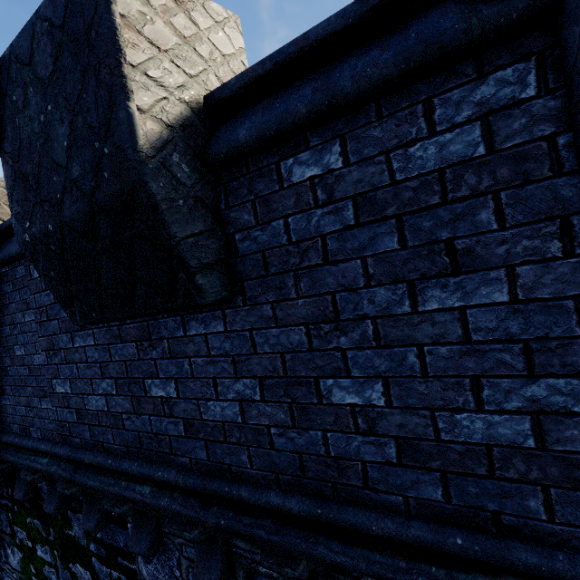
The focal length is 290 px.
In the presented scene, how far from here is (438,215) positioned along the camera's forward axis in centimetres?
125

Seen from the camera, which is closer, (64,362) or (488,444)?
(488,444)

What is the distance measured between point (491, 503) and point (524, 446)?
311 millimetres

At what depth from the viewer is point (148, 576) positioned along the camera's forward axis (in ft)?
11.3

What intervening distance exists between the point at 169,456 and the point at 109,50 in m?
2.58

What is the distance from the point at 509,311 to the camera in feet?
3.84

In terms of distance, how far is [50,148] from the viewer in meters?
1.66

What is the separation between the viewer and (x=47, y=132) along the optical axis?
1.66 metres

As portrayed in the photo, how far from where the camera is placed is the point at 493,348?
1209 millimetres

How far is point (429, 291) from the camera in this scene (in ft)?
4.26

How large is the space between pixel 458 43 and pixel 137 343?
2592mm

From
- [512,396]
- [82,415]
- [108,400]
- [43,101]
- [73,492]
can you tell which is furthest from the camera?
[73,492]

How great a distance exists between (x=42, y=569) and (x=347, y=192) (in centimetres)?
769

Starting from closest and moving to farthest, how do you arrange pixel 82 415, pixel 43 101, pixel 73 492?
pixel 43 101 < pixel 82 415 < pixel 73 492

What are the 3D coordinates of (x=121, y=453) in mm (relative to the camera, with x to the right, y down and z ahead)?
(-1483, 1443, 2559)

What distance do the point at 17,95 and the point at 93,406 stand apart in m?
2.46

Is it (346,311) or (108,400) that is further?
(108,400)

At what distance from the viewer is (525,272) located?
3.73 feet

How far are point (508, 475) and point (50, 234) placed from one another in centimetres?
271

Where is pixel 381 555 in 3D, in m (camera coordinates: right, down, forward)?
(0.52, 1.50, 1.64)

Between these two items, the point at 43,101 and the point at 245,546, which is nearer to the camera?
the point at 43,101

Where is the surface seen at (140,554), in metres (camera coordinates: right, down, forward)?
(-1.61, 2.84, 3.11)

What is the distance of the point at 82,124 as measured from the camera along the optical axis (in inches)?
59.0
